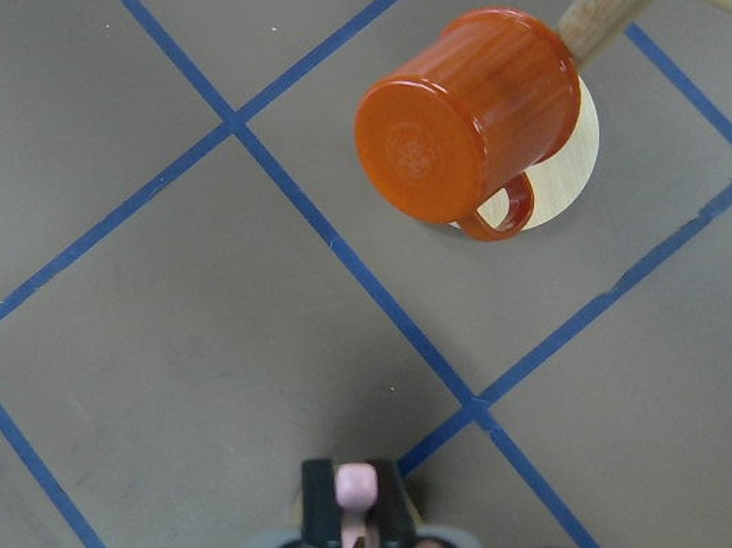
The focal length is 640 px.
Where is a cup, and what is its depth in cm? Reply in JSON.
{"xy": [453, 129], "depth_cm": 24.2}
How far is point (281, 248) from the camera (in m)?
0.41
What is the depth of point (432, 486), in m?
0.40
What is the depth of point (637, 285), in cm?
40.0
